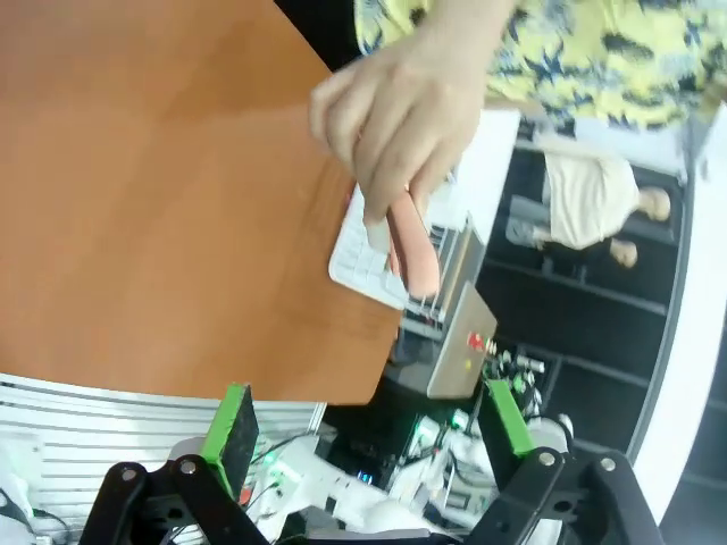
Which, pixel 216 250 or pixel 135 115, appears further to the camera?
pixel 216 250

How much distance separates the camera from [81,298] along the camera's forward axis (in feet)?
1.292

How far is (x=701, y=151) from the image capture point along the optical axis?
3306 mm

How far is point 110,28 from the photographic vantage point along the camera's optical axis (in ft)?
1.084

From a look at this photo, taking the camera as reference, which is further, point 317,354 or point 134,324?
point 317,354

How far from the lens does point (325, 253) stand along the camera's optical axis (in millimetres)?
792

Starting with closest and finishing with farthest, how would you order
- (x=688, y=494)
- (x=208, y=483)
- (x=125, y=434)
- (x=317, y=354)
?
1. (x=208, y=483)
2. (x=125, y=434)
3. (x=317, y=354)
4. (x=688, y=494)

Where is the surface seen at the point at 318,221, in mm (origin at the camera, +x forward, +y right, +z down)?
(748, -80, -104)

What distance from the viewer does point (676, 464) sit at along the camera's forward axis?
10.062 feet

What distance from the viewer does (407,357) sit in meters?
2.472

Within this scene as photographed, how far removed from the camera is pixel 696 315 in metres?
3.338

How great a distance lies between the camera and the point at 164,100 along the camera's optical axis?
424mm

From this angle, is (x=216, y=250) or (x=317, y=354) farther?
(x=317, y=354)

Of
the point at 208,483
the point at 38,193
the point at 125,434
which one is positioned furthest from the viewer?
the point at 125,434

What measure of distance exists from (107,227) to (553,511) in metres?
0.480

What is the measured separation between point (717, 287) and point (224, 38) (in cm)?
490.5

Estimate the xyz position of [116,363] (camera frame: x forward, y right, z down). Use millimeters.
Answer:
(453, -313, 108)

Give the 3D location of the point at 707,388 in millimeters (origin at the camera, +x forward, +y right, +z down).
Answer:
(3110, 3606, 1153)

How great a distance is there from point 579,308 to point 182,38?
466.4 cm

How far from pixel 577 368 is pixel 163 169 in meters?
4.613

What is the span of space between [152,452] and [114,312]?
1.145 ft

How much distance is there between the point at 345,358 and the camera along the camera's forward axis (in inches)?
38.27

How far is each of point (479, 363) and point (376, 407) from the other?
37.36 inches
